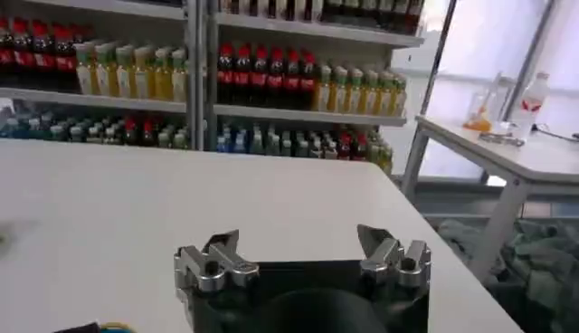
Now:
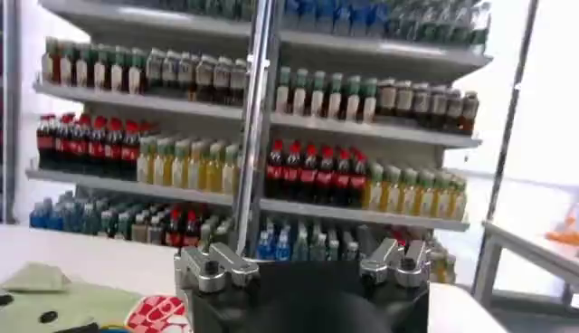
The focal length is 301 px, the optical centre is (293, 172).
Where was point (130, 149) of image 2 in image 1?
[66, 57]
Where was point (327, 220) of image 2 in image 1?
[280, 122]
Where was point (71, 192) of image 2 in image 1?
[10, 107]
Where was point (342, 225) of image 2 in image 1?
[294, 126]
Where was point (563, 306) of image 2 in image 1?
[480, 185]
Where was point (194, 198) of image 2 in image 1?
[147, 108]
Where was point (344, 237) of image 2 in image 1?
[296, 137]
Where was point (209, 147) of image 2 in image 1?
[154, 53]
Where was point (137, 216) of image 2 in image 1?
[91, 129]
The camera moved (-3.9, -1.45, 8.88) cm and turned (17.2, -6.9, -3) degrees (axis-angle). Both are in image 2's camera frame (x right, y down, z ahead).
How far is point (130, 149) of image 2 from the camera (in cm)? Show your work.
Match in image 1: (66, 57)
Lens distortion: small
Without the rotation = (66, 57) rotated by (-17.2, 6.9, 3) degrees = (134, 148)
Shift in x = 134 - 130 = 4 px, too small to triangulate
Estimated depth ≈ 124.7 cm
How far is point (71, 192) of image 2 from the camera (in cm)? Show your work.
Match in image 1: (10, 107)
Lens distortion: small
Without the rotation = (10, 107) rotated by (-17.2, 6.9, 3) degrees = (78, 188)
Shift in x = 78 - 71 = 7 px, too small to triangulate
Estimated depth ≈ 144.3 cm
